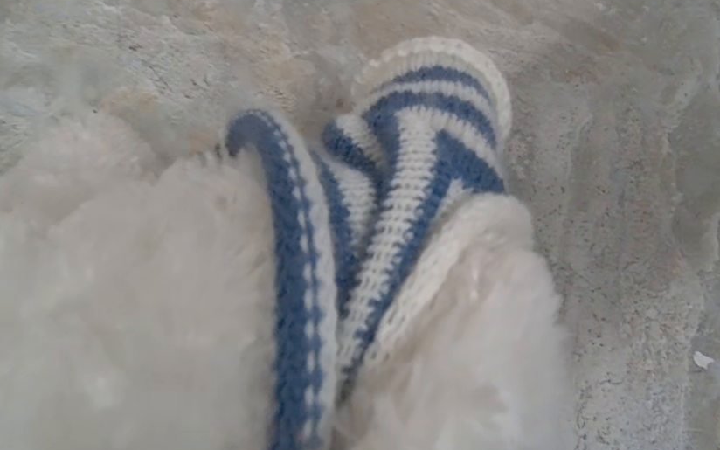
depth order the spot at (177, 105) vs the spot at (308, 266) - farther	spot at (177, 105)
the spot at (93, 60) distance to camera (inches)	10
the spot at (711, 109) vs the spot at (588, 315) closest	spot at (588, 315)
the spot at (277, 314) or the spot at (639, 404) farther away	spot at (639, 404)
